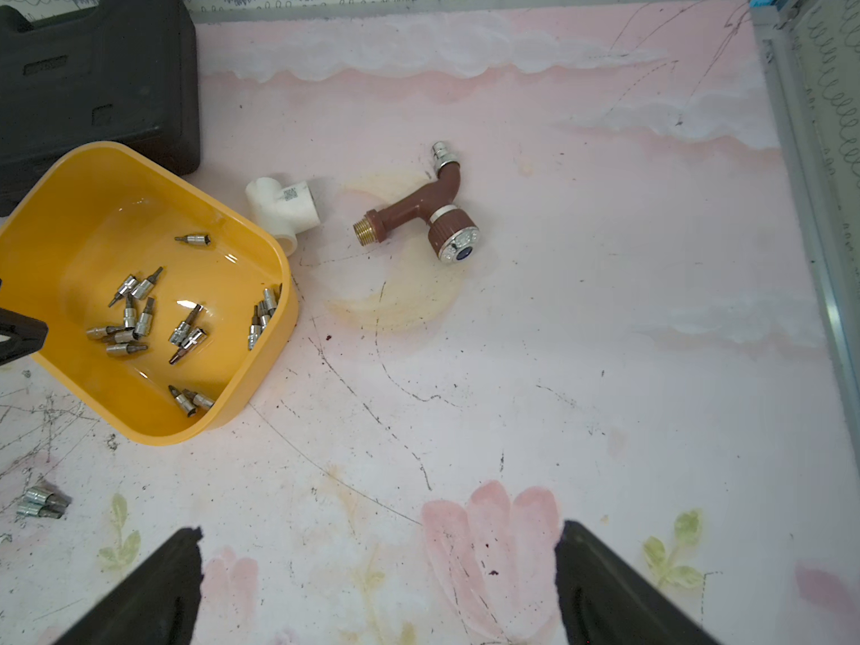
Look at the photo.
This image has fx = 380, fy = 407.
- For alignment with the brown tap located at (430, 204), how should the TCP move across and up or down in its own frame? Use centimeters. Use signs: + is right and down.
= [4.5, -3.2]
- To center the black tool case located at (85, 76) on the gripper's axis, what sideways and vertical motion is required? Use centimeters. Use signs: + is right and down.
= [-26.5, -12.7]
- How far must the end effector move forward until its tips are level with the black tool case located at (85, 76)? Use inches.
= 13.2
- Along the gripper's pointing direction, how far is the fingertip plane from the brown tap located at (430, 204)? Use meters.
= 0.271
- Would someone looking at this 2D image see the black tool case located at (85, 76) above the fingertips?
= yes
